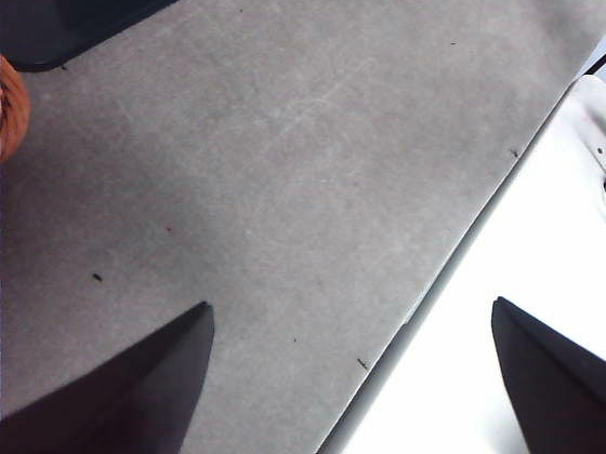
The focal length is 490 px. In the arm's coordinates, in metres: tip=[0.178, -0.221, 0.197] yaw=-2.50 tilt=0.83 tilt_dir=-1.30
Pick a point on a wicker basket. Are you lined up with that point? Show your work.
Wicker basket: pixel (15, 107)
Going straight down, the gripper lands at: (239, 364)
Error right in the picture: about -0.115 m
Error up in the picture: about 0.096 m
Picture right, in the arm's axes = (cos(yaw), sin(yaw)) = (cos(-2.50), sin(-2.50)) = (-0.801, -0.598)
Picture up, in the arm's axes = (-sin(yaw), cos(yaw)) = (0.598, -0.801)
Move = error right * picture right + error up * picture up = -0.115 * (-0.801, -0.598) + 0.096 * (0.598, -0.801) = (0.150, -0.008) m
Target = tip + move = (0.178, -0.221) + (0.150, -0.008) = (0.328, -0.229) m
Length of the move = sqrt(0.150^2 + (-0.008)^2) = 0.150 m
Lined up (within 0.02 m)? 0.150 >= 0.02, so no
